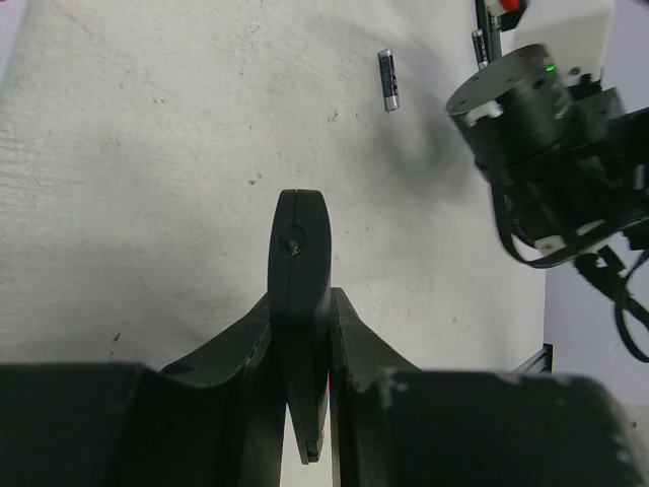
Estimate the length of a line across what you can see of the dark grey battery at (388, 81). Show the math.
True size: about 4.3 cm
Opposite edges: (384, 50), (393, 110)
Size in the image = sqrt((393 - 384)^2 + (110 - 50)^2) = 61 px
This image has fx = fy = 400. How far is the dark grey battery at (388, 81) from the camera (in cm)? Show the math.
Distance = focal length * true size / size in the image = 400 * 4.3 / 61 = 28.2 cm
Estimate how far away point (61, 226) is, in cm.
14.3
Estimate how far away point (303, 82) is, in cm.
23.6
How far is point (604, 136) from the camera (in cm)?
20.5
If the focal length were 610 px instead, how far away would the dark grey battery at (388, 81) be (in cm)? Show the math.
Distance = focal length * true size / size in the image = 610 * 4.3 / 61 = 43.0 cm
